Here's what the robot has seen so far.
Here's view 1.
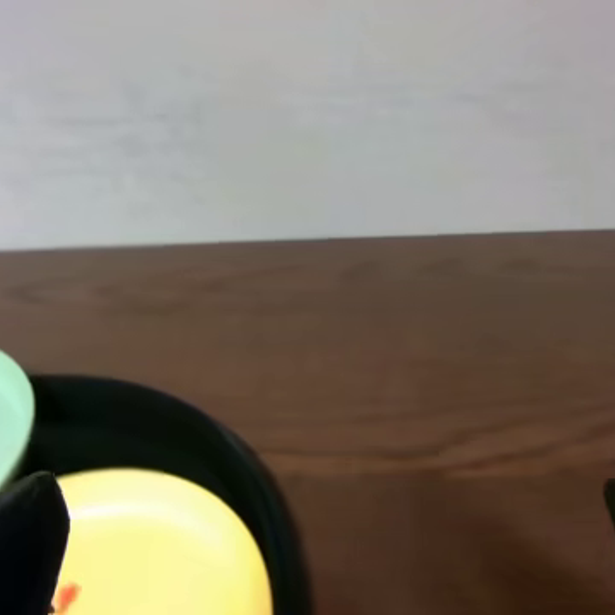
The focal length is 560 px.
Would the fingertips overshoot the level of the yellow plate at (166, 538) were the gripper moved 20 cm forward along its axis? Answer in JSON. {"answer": true}
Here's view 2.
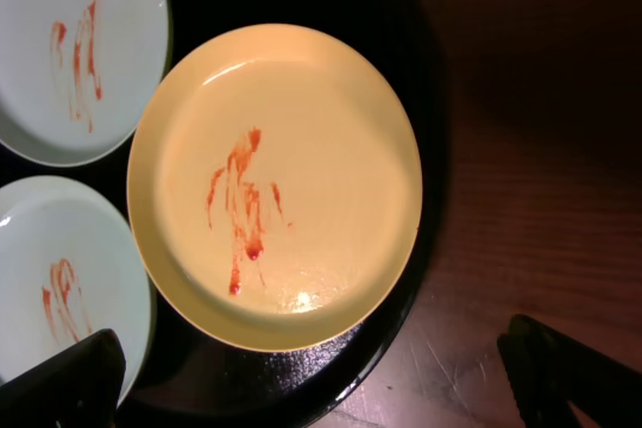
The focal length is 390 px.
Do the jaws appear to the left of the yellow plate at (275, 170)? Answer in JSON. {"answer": false}
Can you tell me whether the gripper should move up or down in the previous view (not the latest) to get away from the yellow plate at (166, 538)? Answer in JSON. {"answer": "up"}
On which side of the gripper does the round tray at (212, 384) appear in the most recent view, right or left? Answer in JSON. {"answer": "left"}
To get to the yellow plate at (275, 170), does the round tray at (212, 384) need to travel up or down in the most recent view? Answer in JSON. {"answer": "up"}
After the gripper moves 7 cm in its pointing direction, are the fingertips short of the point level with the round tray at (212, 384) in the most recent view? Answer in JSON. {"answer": true}
